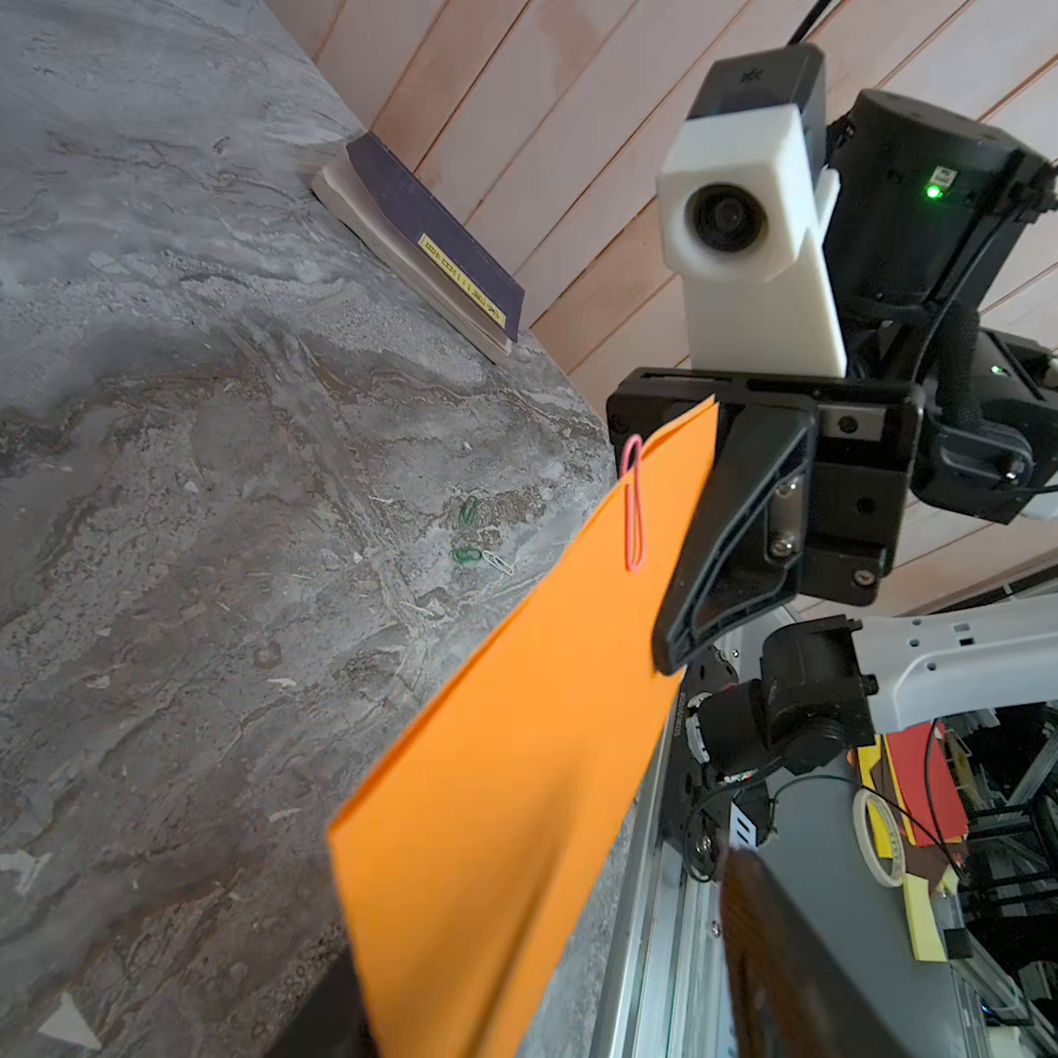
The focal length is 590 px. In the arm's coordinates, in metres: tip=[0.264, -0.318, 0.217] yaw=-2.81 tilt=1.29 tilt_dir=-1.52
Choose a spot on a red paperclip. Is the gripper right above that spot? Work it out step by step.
Red paperclip: at (634, 504)
Spot straight below the gripper: (189, 988)
Offset right in the image ≈ 0.000 m
Offset up in the image ≈ 0.064 m
Image right, in the arm's axes = (cos(yaw), sin(yaw)) = (cos(-2.81), sin(-2.81)) = (-0.946, -0.326)
Image up, in the arm's axes = (-sin(yaw), cos(yaw)) = (0.326, -0.946)
Move = offset right × image right + offset up × image up = 0.000 × (-0.946, -0.326) + 0.064 × (0.326, -0.946) = (0.021, -0.061) m
Target = tip + move = (0.264, -0.318) + (0.021, -0.061) = (0.285, -0.379) m
Distance to move = √(0.021² + (-0.061)²) = 0.065 m
Lined up (within 0.02 m)? 0.065 ≥ 0.02, so no
